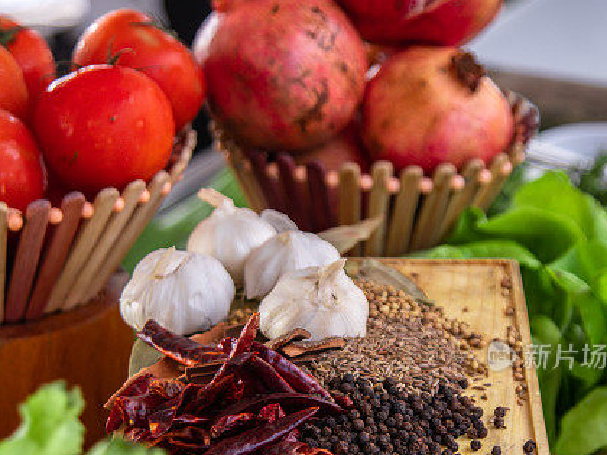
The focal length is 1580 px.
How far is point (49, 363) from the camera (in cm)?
86.9
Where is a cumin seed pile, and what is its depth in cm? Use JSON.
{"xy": [405, 345], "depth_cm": 81.4}
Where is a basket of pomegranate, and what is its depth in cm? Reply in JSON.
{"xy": [362, 81], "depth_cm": 93.6}
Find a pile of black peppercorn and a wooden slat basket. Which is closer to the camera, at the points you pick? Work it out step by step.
Pile of black peppercorn: at (398, 425), depth ≈ 75.3 cm
Wooden slat basket: at (377, 191), depth ≈ 91.8 cm
Compare the depths: 75.3 < 91.8
Closer: pile of black peppercorn
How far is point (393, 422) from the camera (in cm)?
75.2
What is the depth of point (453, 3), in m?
0.937
